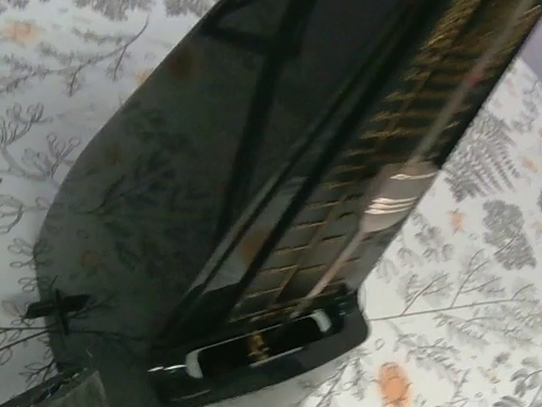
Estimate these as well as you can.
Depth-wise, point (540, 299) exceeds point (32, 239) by 13 centimeters.
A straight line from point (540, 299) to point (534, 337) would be 4 centimeters long.
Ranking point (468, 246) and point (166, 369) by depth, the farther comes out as point (468, 246).
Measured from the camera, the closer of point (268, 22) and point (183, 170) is point (268, 22).
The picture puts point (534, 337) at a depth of 33 centimeters.
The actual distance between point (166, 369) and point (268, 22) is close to 9 centimeters.
